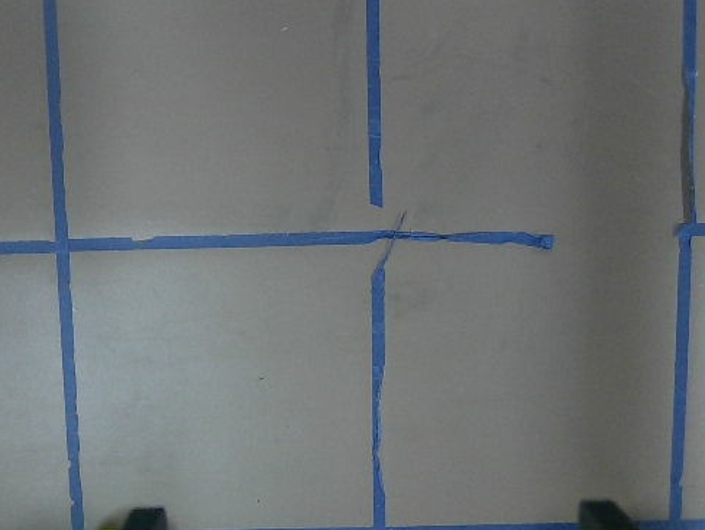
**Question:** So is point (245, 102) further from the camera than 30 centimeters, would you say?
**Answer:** Yes

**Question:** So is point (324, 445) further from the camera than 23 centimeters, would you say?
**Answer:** Yes

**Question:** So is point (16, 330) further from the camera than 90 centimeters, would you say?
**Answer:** No

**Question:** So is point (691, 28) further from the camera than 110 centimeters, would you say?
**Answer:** No

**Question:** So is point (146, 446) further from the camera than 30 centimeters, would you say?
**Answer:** Yes

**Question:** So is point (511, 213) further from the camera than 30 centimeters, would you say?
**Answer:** Yes

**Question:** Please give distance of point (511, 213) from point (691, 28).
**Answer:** Around 19.1 centimeters

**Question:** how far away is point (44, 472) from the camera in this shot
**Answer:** Around 52.5 centimeters

